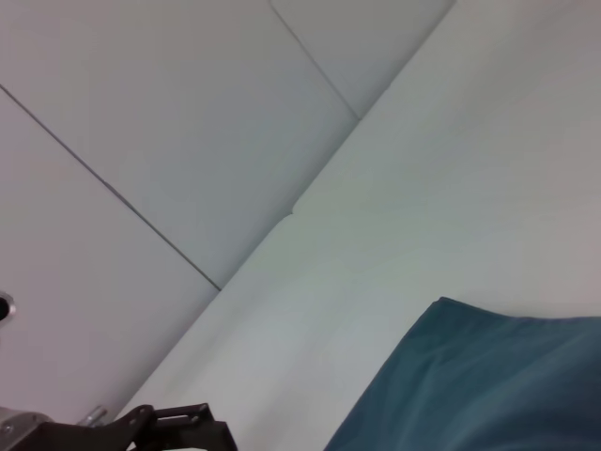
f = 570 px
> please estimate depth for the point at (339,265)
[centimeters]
approx. 65.0 cm
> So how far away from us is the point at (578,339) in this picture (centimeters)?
approx. 35.5 cm
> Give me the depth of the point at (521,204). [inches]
approx. 19.8 in
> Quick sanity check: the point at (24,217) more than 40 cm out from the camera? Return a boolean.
true
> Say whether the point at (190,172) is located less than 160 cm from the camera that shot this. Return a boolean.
true
